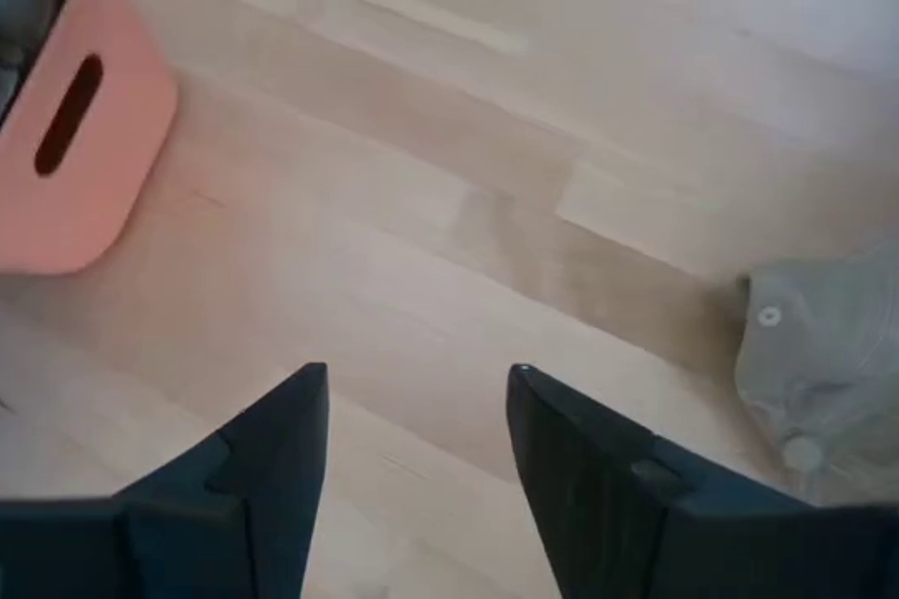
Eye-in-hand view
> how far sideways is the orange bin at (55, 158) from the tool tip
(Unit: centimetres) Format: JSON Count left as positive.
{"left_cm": 16.0}
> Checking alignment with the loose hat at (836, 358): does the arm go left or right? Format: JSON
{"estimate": "right"}
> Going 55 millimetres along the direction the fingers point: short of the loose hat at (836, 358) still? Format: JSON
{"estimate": true}
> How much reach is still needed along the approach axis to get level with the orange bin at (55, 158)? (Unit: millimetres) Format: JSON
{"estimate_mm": 162}
